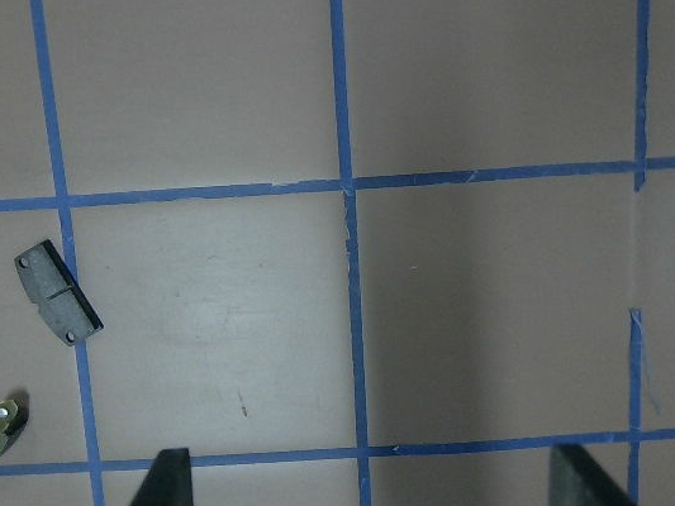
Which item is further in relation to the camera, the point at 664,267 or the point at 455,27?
the point at 664,267

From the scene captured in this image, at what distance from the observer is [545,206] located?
1.630ft

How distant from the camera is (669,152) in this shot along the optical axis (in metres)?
0.49

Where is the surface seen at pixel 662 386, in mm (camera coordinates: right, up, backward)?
(286, -117, -525)

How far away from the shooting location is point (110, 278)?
19.61 inches

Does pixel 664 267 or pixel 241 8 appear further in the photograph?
pixel 664 267

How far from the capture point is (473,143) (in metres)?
0.49

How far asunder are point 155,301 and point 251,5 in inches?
10.16

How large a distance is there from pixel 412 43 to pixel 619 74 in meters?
0.17

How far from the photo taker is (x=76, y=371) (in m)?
0.51

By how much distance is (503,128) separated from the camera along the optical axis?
1.594 feet

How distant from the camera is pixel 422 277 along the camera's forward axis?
50.4 cm

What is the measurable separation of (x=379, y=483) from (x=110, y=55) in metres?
0.43

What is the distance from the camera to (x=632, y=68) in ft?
1.58

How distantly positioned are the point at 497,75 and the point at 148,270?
332 millimetres

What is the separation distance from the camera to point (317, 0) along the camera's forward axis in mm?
467

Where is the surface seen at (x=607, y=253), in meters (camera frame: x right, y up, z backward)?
(0.228, -0.001, -0.504)

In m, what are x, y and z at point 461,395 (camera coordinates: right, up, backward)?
(0.109, -0.125, -0.522)

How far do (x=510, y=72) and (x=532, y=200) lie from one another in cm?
10.6

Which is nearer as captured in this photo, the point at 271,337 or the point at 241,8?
the point at 241,8

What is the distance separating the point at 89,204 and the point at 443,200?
0.30 meters
